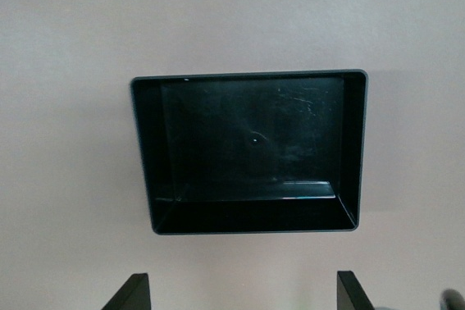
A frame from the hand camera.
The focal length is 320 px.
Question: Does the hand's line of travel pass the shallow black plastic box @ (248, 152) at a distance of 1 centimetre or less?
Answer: No

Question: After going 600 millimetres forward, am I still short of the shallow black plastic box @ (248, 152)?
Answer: No

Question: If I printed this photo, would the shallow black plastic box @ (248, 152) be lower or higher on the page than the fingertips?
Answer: Higher

